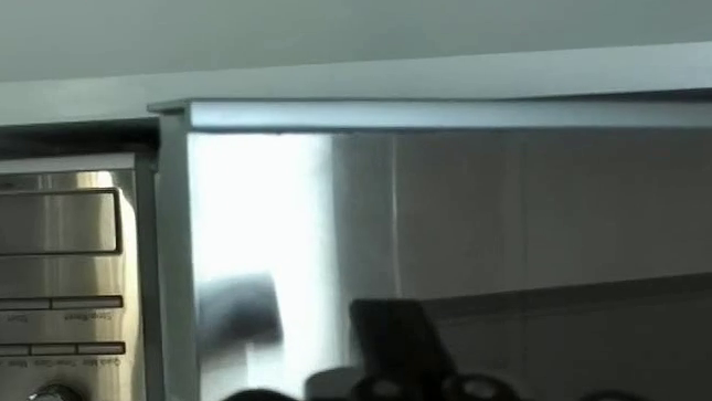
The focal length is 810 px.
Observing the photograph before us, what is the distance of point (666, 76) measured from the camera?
1.181ft

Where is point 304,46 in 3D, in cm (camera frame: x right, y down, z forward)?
(-4.7, -13.5, 72.5)

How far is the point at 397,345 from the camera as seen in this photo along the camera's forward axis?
0.146 meters

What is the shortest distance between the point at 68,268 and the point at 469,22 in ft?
1.570

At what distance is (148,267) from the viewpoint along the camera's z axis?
36.9 centimetres

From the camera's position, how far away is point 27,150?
1.267 feet

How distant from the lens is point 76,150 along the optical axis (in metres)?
0.398

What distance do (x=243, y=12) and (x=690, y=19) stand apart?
0.381m

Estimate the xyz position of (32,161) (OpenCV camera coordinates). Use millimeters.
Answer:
(-148, -18, 356)

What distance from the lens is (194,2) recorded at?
2.352 feet

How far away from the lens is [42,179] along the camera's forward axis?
1.171ft

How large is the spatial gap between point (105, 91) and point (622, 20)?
0.531m

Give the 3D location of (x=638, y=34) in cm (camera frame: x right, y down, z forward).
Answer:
(23.7, -14.0, 75.0)

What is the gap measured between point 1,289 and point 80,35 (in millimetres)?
408

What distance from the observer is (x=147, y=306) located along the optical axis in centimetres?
36.7

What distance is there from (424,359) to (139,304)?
0.248 metres

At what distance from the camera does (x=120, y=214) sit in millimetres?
360
